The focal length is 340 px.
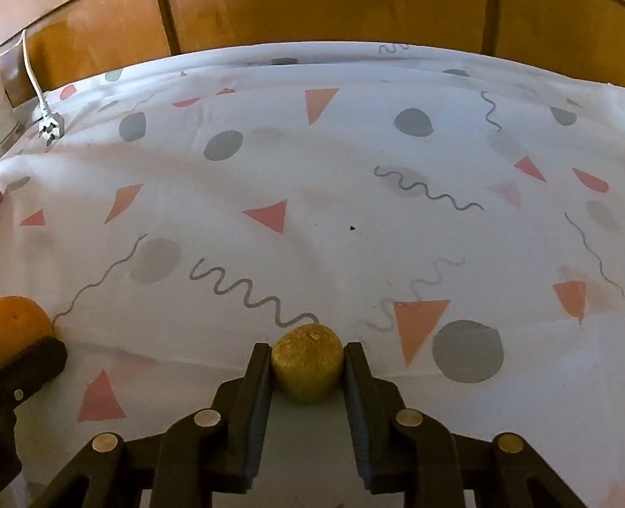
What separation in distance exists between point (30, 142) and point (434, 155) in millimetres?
460

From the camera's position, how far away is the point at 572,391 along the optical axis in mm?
101

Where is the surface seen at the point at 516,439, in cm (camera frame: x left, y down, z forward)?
(-5.1, 4.5, 6.4)

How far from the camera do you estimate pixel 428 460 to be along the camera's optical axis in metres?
0.061

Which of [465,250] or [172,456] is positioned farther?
[465,250]

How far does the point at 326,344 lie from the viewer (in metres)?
0.109

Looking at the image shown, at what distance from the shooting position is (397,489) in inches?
2.52

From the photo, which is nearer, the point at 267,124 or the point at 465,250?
the point at 465,250

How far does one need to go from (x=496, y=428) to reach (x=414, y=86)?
9.07 inches

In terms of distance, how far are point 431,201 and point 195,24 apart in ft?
1.153

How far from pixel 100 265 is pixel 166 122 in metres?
0.142

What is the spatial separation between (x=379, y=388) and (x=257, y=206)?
0.408 ft

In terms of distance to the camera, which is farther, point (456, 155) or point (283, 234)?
point (456, 155)

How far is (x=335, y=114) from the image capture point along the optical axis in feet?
0.766

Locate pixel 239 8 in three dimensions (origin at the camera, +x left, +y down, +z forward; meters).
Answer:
(0.081, -0.281, 0.308)

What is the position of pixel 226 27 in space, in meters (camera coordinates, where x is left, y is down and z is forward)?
(0.099, -0.267, 0.327)

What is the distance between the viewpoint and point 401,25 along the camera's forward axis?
12.07 inches

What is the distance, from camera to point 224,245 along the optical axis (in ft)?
0.552

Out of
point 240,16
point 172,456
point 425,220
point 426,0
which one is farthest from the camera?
point 240,16

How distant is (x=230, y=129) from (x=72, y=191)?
13.2 centimetres

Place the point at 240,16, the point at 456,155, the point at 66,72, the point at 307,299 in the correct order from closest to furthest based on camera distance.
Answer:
the point at 307,299 < the point at 456,155 < the point at 240,16 < the point at 66,72

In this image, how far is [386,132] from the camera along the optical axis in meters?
0.226

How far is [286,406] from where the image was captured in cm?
11.2
